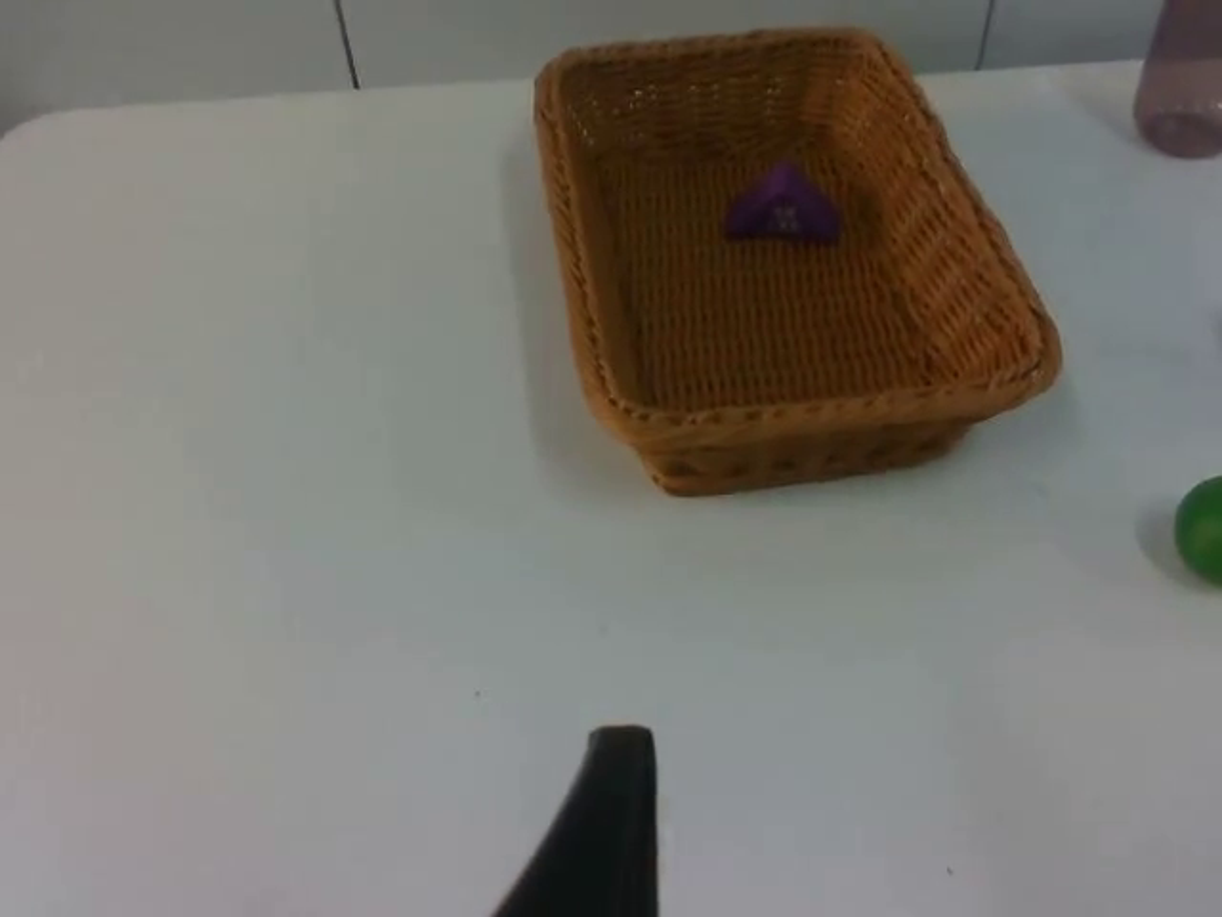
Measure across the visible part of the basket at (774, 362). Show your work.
Real size ≈ 20.4 cm
Opposite edges: (566, 285), (995, 218)
Apparent size = sqrt((995 - 566)^2 + (285 - 218)^2) = 434 px
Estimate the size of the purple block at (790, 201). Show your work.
Real size ≈ 5.3 cm
Opposite edges: (735, 199), (832, 204)
Apparent size = sqrt((832 - 735)^2 + (204 - 199)^2) = 97 px
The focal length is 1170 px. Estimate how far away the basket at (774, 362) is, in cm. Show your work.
Distance = focal length * real size / apparent size = 1170 * 20.4 / 434 = 55.0 cm
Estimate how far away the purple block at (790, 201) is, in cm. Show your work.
Distance = focal length * real size / apparent size = 1170 * 5.3 / 97 = 63.9 cm
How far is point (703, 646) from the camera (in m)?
0.478
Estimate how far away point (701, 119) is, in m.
0.689
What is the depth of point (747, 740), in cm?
44.9
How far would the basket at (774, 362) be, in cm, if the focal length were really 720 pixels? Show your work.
Distance = focal length * real size / apparent size = 720 * 20.4 / 434 = 33.8 cm
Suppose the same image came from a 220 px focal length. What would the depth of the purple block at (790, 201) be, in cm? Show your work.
Distance = focal length * real size / apparent size = 220 * 5.3 / 97 = 12.0 cm
